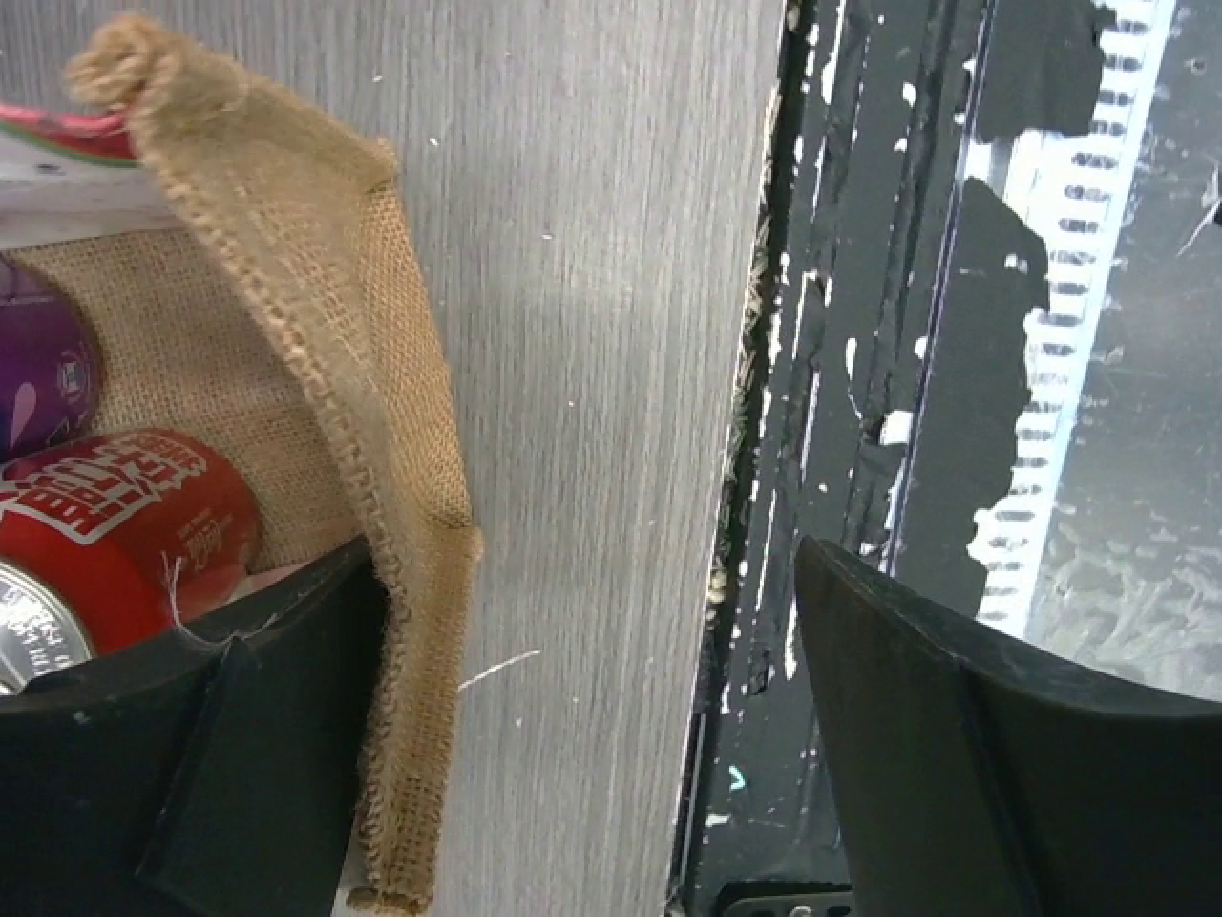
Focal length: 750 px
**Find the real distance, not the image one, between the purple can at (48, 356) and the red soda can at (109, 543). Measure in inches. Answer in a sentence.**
It's about 2.8 inches.

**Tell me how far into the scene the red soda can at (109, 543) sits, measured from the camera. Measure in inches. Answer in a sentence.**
It's 6.1 inches away.

